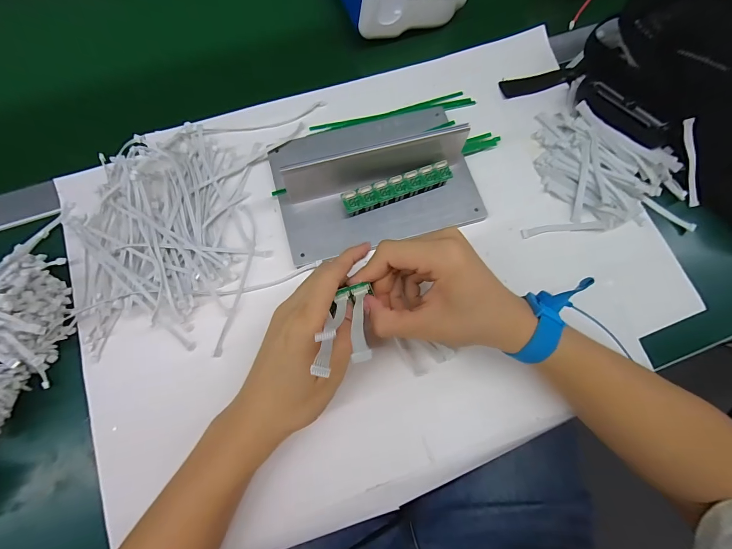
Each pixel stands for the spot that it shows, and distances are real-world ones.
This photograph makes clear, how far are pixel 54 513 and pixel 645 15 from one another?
733 mm

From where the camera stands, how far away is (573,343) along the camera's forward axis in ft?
0.863

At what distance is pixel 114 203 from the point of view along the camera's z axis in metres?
0.323

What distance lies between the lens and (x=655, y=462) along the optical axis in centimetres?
26.0

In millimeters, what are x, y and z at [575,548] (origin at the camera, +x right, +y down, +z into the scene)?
(251, 327, 389)

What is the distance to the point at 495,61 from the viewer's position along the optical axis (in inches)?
15.24

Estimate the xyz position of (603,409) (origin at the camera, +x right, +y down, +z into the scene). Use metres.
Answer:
(0.192, 0.109, 0.264)

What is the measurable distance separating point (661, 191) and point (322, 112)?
381 millimetres

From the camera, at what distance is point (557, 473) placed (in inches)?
16.74

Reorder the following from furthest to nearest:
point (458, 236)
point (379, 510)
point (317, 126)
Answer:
point (317, 126) → point (379, 510) → point (458, 236)

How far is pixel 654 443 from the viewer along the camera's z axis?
25.6cm

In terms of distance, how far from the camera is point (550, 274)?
326mm

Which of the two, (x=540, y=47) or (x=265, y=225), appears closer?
(x=265, y=225)

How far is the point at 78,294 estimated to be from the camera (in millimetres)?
311

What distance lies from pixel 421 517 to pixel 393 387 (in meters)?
0.250

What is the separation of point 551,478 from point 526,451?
4.2 cm

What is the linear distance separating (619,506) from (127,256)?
37.62 inches

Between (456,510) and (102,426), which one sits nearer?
(102,426)

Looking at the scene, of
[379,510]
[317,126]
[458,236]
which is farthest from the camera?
[317,126]

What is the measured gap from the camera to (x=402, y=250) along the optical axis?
0.224 meters

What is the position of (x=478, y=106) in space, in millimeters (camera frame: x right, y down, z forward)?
(129, -193, 374)

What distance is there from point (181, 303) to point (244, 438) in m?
0.142

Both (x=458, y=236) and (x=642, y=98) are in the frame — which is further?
(x=642, y=98)
